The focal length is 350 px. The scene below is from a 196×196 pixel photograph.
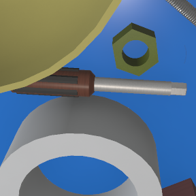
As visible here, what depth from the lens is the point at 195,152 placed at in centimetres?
25.2

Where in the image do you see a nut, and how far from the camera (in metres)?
(137,62), 0.214 metres

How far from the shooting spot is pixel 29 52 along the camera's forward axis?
17.7cm

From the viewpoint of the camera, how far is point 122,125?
0.702ft

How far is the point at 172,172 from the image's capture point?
0.263 m

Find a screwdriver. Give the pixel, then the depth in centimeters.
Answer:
(88, 83), 21.4 centimeters

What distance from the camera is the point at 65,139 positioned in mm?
196

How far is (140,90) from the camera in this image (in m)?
0.217

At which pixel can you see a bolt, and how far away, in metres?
(178, 2), 0.195 metres

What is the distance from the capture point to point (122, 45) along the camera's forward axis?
8.05 inches
